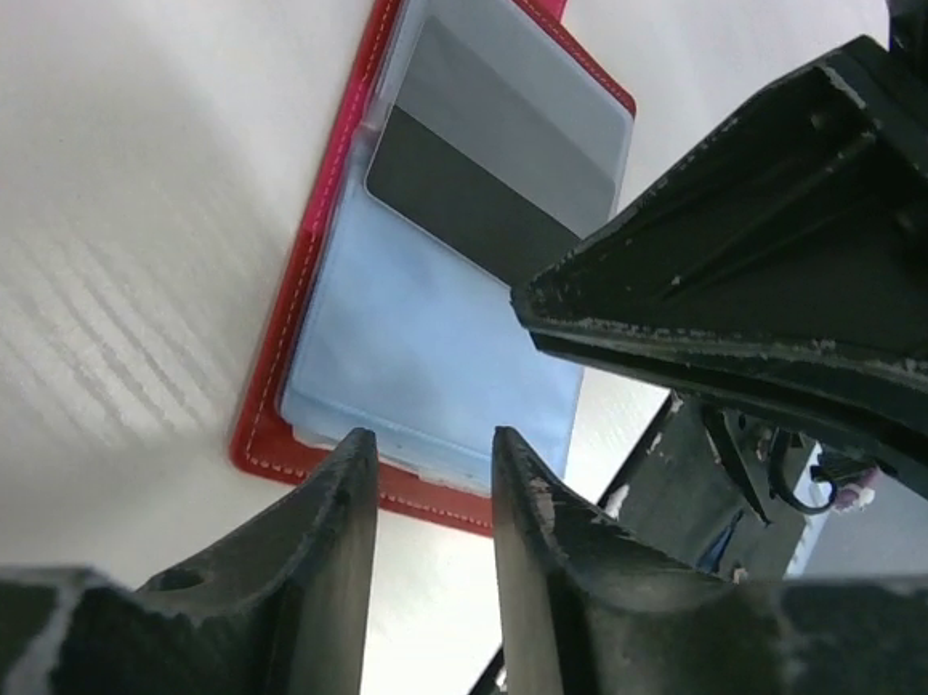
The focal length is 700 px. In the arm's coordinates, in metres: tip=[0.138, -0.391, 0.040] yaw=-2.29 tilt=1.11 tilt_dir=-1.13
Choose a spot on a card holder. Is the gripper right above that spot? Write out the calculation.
Card holder: pixel (273, 455)
Going straight down, the gripper lands at: (353, 439)
Gap right in the picture ≈ -0.022 m
Gap up in the picture ≈ -0.003 m
Picture right, in the arm's axes = (cos(yaw), sin(yaw)) = (cos(-2.29), sin(-2.29)) = (-0.659, -0.752)
Picture up, in the arm's axes = (-sin(yaw), cos(yaw)) = (0.752, -0.659)
Move = gap right × picture right + gap up × picture up = -0.022 × (-0.659, -0.752) + (-0.003) × (0.752, -0.659) = (0.012, 0.019) m
New position = tip + move = (0.138, -0.391) + (0.012, 0.019) = (0.150, -0.372) m
Length of the move = √(0.012² + 0.019²) = 0.022 m
Lined up (within 0.02 m)? 0.022 ≥ 0.02, so no
